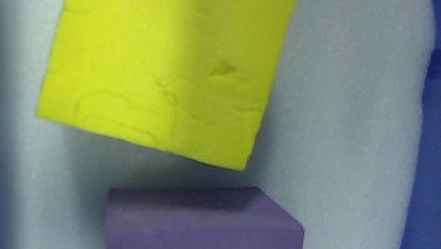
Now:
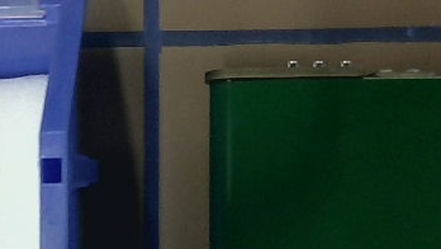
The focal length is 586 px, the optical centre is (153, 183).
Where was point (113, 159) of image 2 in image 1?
out of view
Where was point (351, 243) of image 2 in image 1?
out of view
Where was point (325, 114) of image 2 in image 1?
out of view
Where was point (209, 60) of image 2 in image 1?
out of view
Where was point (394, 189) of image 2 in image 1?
out of view
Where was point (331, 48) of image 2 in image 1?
out of view
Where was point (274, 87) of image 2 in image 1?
out of view
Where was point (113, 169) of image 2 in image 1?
out of view
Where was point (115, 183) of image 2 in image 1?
out of view
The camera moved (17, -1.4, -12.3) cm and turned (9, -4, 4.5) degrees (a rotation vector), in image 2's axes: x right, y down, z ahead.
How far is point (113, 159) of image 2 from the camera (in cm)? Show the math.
In image 1: out of view, so can't triangulate
Estimated depth ≈ 37.7 cm
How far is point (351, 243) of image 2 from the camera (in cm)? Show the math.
In image 1: out of view, so can't triangulate
Estimated depth ≈ 30.8 cm
